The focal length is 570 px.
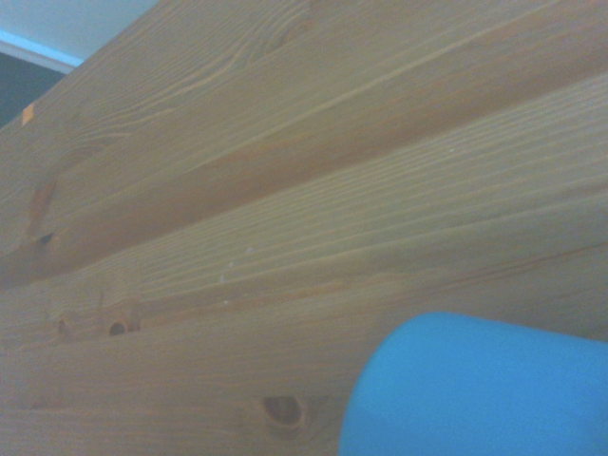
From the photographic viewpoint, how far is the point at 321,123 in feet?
0.918

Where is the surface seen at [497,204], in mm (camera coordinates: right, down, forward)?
(72, -9, 217)

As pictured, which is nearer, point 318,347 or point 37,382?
point 318,347

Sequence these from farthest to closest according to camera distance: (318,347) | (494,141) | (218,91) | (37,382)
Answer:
(37,382), (218,91), (318,347), (494,141)

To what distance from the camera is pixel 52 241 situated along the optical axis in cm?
44.8

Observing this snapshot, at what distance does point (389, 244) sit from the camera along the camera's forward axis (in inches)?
9.69

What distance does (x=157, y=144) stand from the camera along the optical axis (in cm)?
37.0

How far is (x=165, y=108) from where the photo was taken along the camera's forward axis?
36.8 cm

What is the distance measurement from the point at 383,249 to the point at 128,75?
0.246 metres

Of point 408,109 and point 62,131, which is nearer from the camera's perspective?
point 408,109

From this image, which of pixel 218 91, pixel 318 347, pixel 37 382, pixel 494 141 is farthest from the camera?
pixel 37 382

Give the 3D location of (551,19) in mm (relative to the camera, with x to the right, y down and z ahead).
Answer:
(90, -76, 212)

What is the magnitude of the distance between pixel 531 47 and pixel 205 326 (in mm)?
212

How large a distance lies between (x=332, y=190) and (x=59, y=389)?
27.3cm

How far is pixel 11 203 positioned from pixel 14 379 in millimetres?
151

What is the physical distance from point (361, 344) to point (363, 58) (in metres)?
0.130

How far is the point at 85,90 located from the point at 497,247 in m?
0.346

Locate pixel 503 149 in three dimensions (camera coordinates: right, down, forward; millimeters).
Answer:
(75, -30, 218)

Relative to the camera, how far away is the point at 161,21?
1.254 ft

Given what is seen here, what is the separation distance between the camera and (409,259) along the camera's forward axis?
0.239 meters

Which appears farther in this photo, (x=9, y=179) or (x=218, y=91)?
(x=9, y=179)

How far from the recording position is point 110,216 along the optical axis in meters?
0.397

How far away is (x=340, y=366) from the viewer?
0.258 metres
